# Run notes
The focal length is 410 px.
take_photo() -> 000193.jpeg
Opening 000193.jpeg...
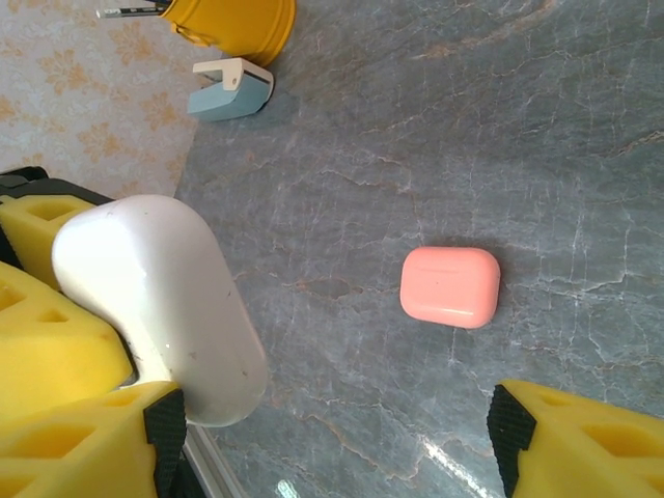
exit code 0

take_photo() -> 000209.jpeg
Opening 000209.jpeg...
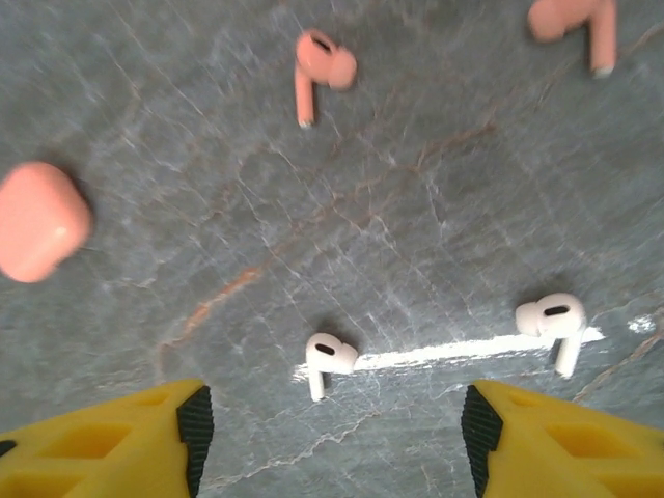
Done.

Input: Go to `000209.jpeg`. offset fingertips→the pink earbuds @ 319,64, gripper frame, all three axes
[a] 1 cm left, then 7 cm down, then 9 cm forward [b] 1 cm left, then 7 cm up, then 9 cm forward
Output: b
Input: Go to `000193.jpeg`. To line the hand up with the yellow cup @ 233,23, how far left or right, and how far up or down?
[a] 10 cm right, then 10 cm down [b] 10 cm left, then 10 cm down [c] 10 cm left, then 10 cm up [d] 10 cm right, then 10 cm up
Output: c
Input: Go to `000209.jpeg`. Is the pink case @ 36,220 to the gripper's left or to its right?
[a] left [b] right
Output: a
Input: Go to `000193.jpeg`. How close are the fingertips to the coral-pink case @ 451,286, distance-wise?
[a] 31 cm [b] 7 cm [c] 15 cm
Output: c
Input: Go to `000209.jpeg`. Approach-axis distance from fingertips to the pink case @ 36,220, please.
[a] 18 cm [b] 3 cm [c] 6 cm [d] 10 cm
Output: d
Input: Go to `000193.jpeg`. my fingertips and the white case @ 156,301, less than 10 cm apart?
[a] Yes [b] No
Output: a
